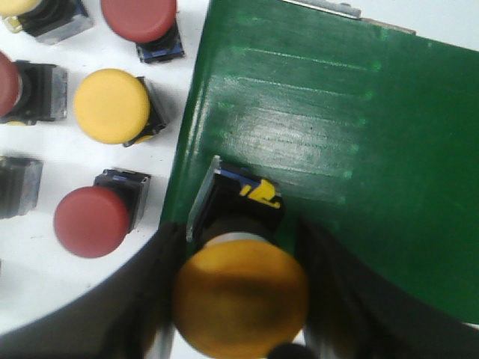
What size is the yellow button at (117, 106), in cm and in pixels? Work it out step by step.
Physical span ≈ 3.7 cm
Edge pixels: (74, 106), (149, 106)
Apparent span = 149 - 74 = 75 px
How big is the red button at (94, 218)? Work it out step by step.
Physical span ≈ 3.8 cm
Edge pixels: (62, 243), (120, 200)
Apparent span = sqrt((120 - 62)^2 + (243 - 200)^2) = 72 px
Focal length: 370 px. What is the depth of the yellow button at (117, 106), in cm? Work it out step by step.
Distance from the camera = focal length * physical span / apparent span = 370 * 3.7 / 75 = 18.3 cm
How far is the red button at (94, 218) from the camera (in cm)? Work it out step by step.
Distance from the camera = focal length * physical span / apparent span = 370 * 3.8 / 72 = 19.5 cm
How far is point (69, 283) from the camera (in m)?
0.274
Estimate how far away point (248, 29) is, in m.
0.193
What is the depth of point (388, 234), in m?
0.208
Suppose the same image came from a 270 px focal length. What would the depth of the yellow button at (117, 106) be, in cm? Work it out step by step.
Distance from the camera = focal length * physical span / apparent span = 270 * 3.7 / 75 = 13.3 cm
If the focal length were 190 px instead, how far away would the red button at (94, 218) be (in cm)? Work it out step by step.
Distance from the camera = focal length * physical span / apparent span = 190 * 3.8 / 72 = 10.0 cm
